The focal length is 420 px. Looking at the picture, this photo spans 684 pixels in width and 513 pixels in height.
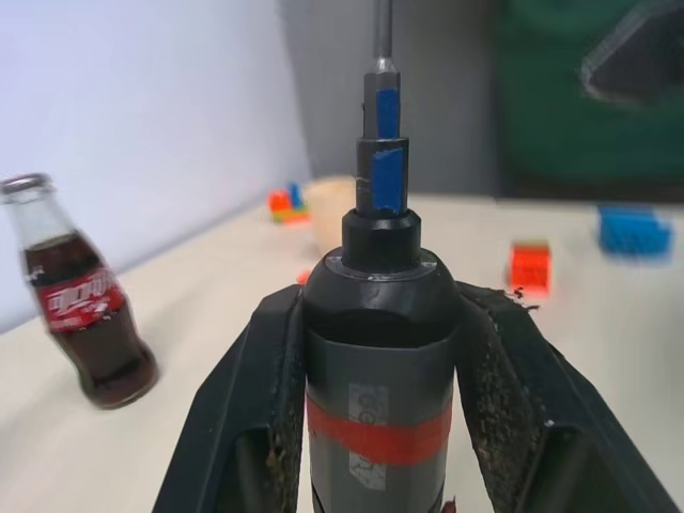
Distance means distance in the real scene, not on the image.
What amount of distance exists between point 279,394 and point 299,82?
0.903m

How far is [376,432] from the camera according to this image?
8.5 cm

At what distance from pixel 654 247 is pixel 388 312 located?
0.418m

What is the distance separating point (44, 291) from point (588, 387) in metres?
0.340

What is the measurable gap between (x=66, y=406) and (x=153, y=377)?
0.238ft

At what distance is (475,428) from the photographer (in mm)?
82

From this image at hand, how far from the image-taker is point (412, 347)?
0.080m

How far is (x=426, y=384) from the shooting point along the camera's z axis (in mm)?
83

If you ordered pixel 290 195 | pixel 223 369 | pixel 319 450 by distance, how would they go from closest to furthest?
pixel 223 369 → pixel 319 450 → pixel 290 195

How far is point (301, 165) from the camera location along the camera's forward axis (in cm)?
94.2

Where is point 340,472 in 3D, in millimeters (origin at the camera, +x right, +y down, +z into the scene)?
(0, 47, 92)

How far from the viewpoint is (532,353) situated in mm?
67

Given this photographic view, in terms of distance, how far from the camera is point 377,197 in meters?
0.082

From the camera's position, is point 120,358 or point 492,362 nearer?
point 492,362

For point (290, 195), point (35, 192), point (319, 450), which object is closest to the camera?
point (319, 450)

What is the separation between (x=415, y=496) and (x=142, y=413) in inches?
11.89

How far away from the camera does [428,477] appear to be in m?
0.092

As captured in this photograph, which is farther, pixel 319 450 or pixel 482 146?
pixel 482 146

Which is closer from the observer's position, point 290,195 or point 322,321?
point 322,321

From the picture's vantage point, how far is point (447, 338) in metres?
0.083

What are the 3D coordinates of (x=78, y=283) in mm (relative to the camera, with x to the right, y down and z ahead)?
(-191, 18, 303)

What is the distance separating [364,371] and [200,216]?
2.303ft

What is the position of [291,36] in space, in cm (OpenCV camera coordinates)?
(-10.1, -44.5, 83.7)
